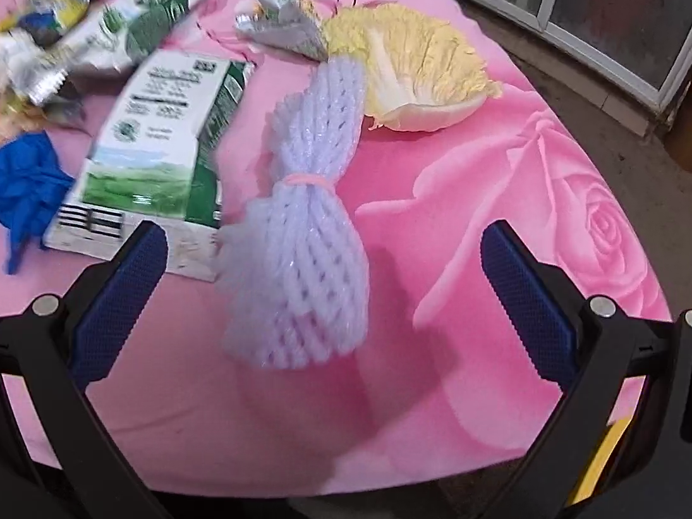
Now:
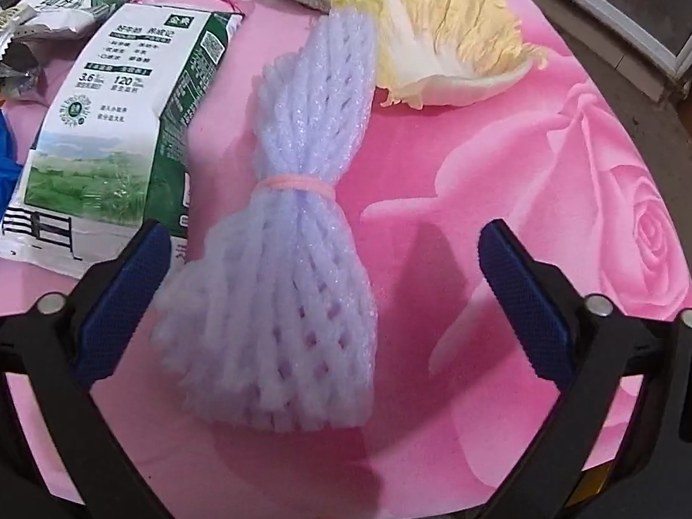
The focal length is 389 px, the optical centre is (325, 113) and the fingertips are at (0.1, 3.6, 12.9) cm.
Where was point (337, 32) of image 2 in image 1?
[334, 74]
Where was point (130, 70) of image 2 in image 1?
[170, 102]
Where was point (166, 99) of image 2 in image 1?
[201, 125]
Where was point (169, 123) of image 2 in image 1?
[203, 144]
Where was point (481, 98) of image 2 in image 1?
[449, 123]
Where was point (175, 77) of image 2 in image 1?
[207, 109]
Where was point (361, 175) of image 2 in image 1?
[354, 183]
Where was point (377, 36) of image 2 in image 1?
[366, 78]
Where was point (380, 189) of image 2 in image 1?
[369, 194]
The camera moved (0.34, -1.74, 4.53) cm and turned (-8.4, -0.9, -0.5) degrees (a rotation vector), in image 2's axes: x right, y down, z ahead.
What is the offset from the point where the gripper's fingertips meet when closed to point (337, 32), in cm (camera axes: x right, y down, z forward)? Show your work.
Match in image 1: (334, 74)
Lens distortion: small
With the camera's turn undone = (334, 74) rotated by (8.4, 0.9, 0.5) degrees = (341, 15)
Disparity in y = 15 - 32 = -17 px
Pixels from centre = 15 - 113 = -98 px
Depth = (focal length · move down - pixels from centre · move ahead) / disparity = (389 · (-1.74) - (-98) · 4.53) / (-17) = (-676.86 - (-443.94)) / (-17) = -232.92 / (-17) = 13.7 cm
Right of the camera = (x - centre x) · depth / focal length = (337 - 325) · 13.7 / 389 = 0.4 cm
Down from the camera = (y - centre y) · depth / focal length = (32 - 113) · 13.7 / 389 = -2.9 cm
From the fingertips = (right, down, depth) - fingertips = (0.4, -2.9, 13.7) - (0.1, 3.6, 12.9) = (0.3, -6.5, 0.8) cm
Between the fingers? no
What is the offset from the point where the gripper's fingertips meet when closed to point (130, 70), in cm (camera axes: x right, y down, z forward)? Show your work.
Match in image 1: (170, 102)
Lens distortion: too large to triangulate
Estimated depth ≈ 15.2 cm
Right of the camera ≈ -8.4 cm
Down from the camera ≈ -1.8 cm
From the fingertips = (right, down, depth) - fingertips = (-8.4, -1.8, 15.2) - (0.1, 3.6, 12.9) = (-8.5, -5.4, 2.3) cm
Between the fingers? no
